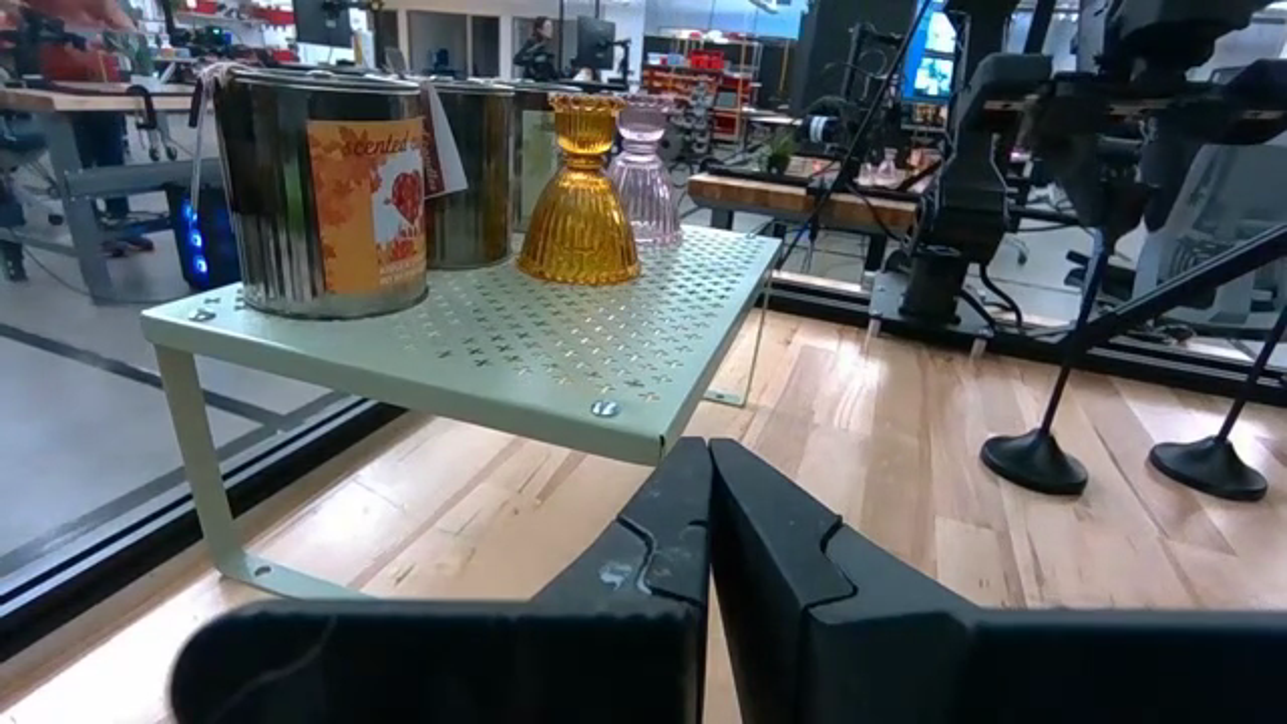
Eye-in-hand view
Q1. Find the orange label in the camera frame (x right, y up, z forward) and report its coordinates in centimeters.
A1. -10.8, 8.2, 24.7

